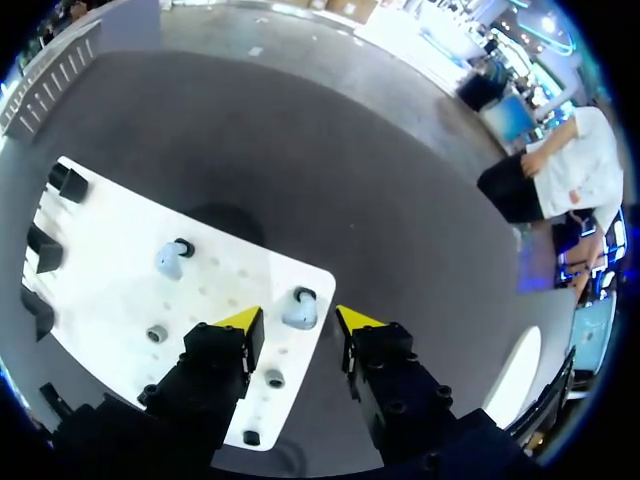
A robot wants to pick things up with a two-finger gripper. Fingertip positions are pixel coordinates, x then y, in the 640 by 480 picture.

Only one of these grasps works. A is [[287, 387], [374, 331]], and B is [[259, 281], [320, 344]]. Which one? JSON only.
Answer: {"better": "B", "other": "misses"}

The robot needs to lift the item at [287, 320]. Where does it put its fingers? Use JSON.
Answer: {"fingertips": [[280, 285], [318, 329]]}

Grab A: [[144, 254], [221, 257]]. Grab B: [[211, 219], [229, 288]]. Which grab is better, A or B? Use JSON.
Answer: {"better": "A", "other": "misses"}

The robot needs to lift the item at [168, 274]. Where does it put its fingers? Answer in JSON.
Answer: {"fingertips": [[179, 225], [180, 294]]}

